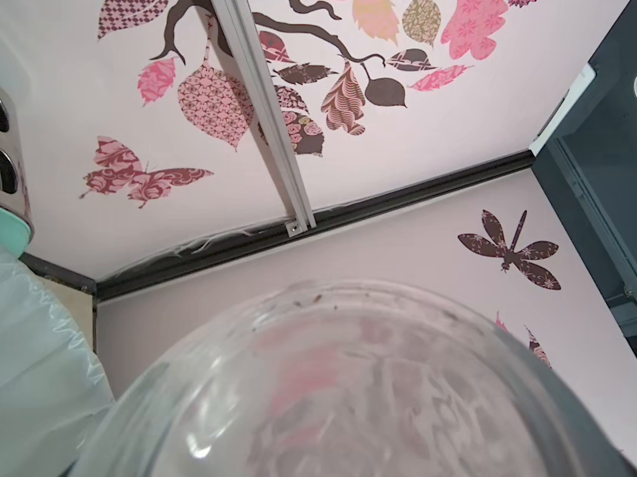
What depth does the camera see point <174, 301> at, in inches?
33.9 in
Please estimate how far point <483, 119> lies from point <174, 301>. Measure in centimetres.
70.4 cm
